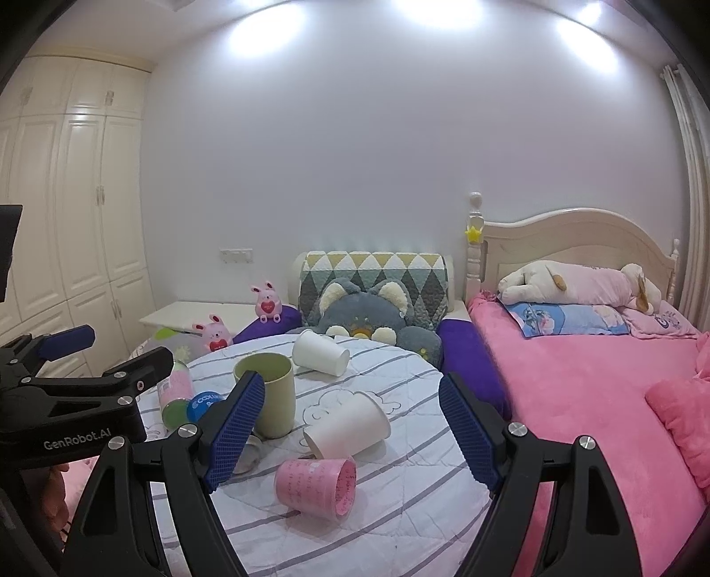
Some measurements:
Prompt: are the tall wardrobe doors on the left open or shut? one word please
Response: shut

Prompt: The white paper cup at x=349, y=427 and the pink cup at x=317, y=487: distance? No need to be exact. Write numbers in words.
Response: Four inches.

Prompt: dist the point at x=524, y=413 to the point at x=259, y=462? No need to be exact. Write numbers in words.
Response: Twenty-three inches.

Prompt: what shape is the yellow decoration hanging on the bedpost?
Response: it's shaped like a star.

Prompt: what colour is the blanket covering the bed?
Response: bright pink

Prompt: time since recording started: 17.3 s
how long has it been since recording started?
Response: it's been 17.3 s since recording started.

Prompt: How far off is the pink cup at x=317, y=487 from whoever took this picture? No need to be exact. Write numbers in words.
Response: Eight inches.

